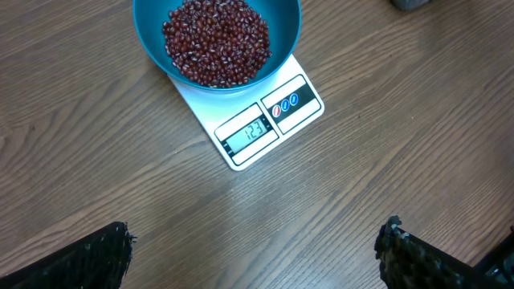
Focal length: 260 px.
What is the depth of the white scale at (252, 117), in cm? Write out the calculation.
Actual span ≈ 15.1 cm
Edges: (203, 126), (298, 63)
Apparent span = √((298 − 203)² + (126 − 63)²) = 114 px
Depth = focal length × actual span / apparent span = 260 × 15.1 / 114 = 34.4 cm
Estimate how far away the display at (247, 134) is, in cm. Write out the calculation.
Actual span ≈ 5.2 cm
Edges: (230, 147), (263, 124)
Apparent span = √((263 − 230)² + (147 − 124)²) = 40 px
Depth = focal length × actual span / apparent span = 260 × 5.2 / 40 = 33.8 cm
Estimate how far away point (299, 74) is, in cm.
34.8
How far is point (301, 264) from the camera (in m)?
0.34
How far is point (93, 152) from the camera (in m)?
0.32
